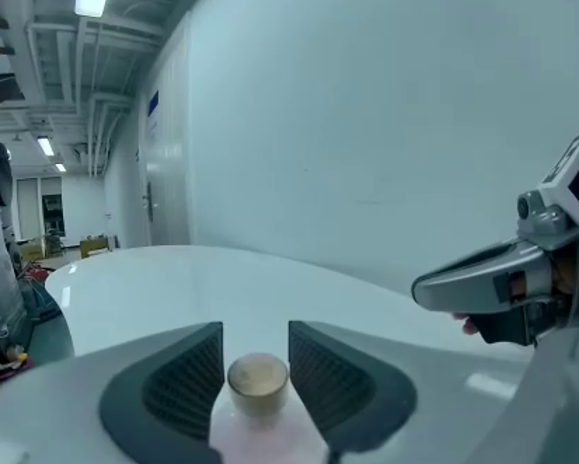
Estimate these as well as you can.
Point 175,60 appears at a camera distance of 36.0 inches.
Point 175,107 appears at a camera distance of 38.0 inches.
Point 255,180 appears at a camera distance of 26.0 inches.
Point 145,206 appears at a camera distance of 59.8 inches.
